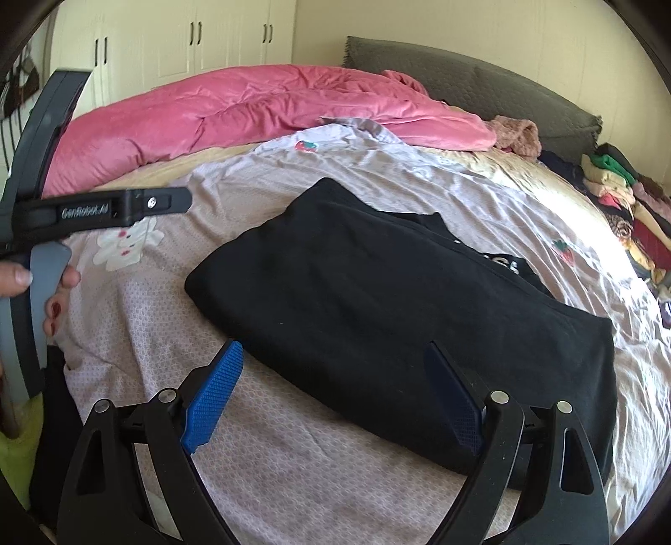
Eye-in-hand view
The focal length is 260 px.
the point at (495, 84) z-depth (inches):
46.4
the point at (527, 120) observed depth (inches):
41.9
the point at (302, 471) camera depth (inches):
4.5
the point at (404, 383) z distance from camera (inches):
5.9
